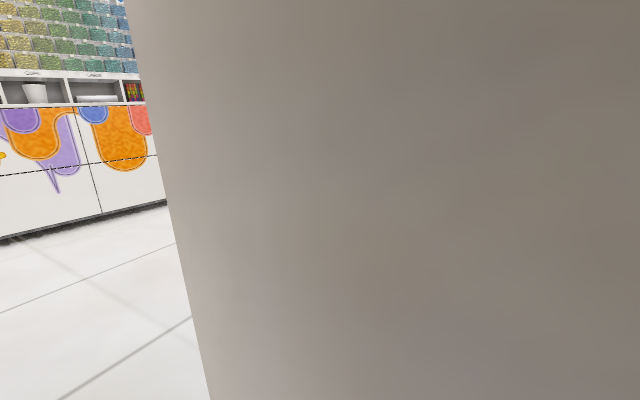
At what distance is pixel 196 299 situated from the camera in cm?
34.0

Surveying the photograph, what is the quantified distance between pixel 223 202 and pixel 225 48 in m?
0.11

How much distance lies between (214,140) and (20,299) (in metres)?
0.96

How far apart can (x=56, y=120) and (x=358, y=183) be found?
1.62 m

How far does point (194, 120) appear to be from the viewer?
0.24m

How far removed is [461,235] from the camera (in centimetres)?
11.3

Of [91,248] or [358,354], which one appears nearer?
[358,354]

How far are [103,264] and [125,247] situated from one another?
0.432ft

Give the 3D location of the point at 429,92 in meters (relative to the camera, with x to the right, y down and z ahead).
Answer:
(0.039, -0.039, 0.109)

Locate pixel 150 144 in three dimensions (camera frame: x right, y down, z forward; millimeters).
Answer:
(-859, -281, 1531)

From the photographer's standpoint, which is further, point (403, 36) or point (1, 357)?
point (1, 357)

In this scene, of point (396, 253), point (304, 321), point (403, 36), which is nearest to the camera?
point (403, 36)

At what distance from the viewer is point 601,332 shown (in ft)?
0.30

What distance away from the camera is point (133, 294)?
0.78 meters

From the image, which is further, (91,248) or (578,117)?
(91,248)

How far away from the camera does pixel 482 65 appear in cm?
9.5

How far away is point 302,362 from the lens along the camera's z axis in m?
0.21

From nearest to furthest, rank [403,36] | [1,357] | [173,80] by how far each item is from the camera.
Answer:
[403,36], [173,80], [1,357]

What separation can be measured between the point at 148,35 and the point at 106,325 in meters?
0.66

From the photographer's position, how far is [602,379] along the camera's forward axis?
9.4 centimetres

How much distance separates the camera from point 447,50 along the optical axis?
0.332ft

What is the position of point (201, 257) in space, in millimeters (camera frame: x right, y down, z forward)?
(-117, 57, 298)

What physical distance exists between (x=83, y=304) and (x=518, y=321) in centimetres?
94.0
